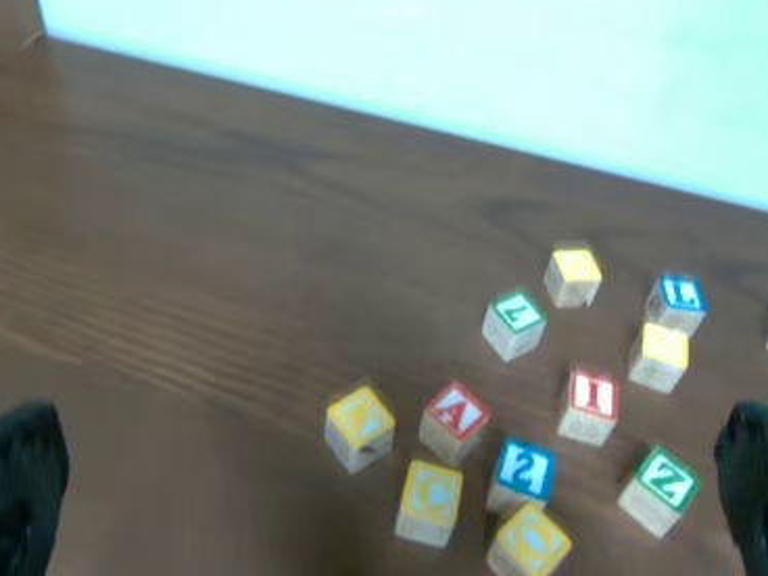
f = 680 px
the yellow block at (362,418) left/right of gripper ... left
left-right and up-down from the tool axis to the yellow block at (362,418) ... left 14 millimeters, then down 210 millimeters
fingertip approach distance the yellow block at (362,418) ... 223 millimeters
